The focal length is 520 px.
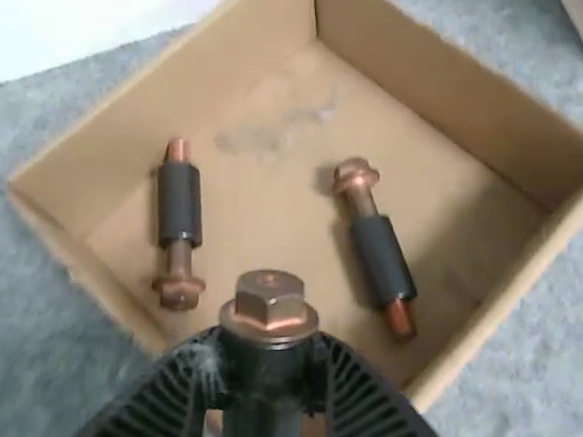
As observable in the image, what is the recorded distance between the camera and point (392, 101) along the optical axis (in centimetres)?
24.8

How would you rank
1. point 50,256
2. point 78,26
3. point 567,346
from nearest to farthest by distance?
point 567,346, point 50,256, point 78,26

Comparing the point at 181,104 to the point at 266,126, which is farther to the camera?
the point at 266,126

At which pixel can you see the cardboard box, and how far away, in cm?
(468, 103), 21.5 cm

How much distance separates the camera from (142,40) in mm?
273

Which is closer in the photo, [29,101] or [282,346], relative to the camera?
[282,346]

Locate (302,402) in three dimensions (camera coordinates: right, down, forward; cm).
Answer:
(0.2, 3.9, 11.0)

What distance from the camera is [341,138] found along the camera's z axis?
24.2 cm

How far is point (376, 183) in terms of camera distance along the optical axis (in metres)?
0.23

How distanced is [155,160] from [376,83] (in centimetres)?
10.8

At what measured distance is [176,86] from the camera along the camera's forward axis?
8.46 inches

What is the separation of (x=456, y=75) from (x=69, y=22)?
17.6cm

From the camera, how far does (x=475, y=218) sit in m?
0.22

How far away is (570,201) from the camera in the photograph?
0.19m

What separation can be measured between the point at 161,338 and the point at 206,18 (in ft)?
0.41

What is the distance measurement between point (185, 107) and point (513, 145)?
136 mm

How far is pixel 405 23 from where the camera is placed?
211 mm

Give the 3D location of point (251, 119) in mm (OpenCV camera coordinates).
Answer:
(-19, -46, 249)
